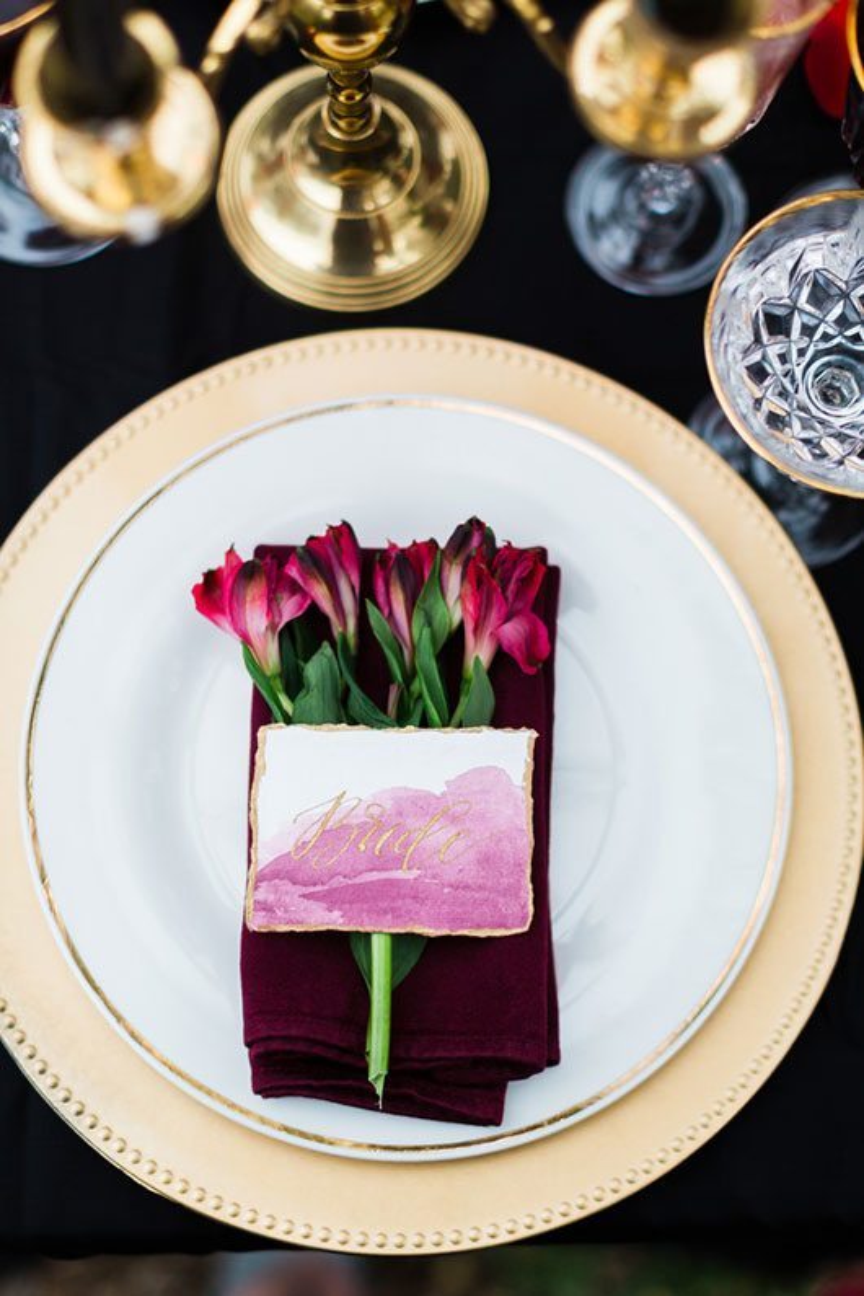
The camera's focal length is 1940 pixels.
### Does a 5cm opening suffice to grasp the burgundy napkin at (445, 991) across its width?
No.

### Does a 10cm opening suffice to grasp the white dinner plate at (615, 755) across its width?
No.

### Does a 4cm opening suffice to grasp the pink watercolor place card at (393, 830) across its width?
No.

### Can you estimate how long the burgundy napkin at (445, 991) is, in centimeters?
Around 19.4cm long.

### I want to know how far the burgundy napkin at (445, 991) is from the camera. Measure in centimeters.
Somewhere near 66.6cm.

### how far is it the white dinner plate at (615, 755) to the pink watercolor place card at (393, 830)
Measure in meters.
The distance is about 0.093m.

